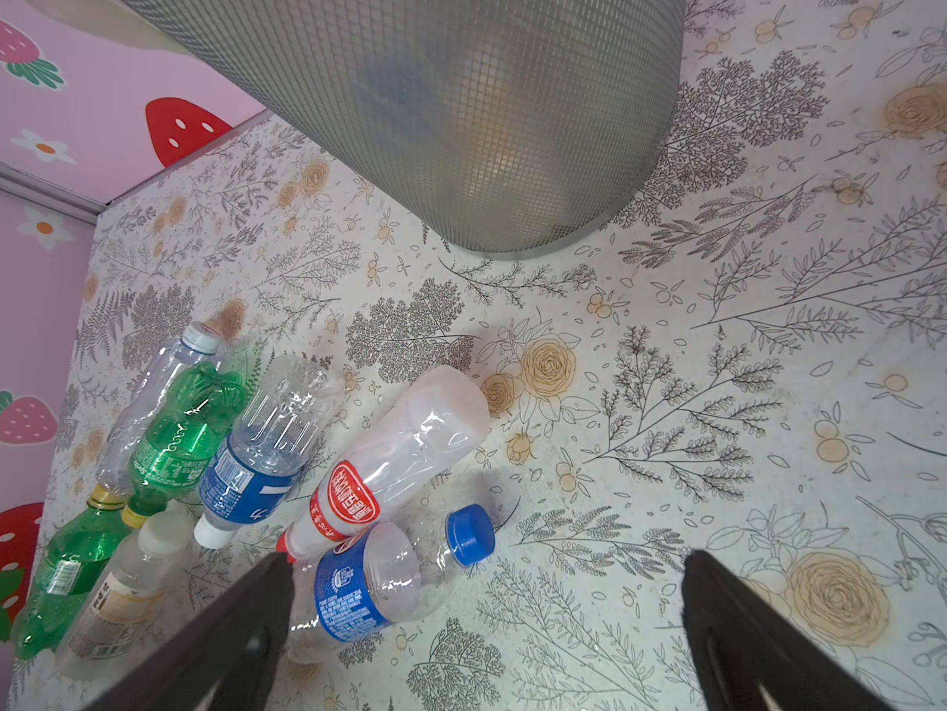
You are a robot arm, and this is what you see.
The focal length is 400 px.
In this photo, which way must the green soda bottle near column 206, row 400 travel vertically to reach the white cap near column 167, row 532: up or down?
Down

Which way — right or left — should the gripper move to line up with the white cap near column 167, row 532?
Left

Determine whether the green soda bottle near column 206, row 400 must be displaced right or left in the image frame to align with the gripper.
Right

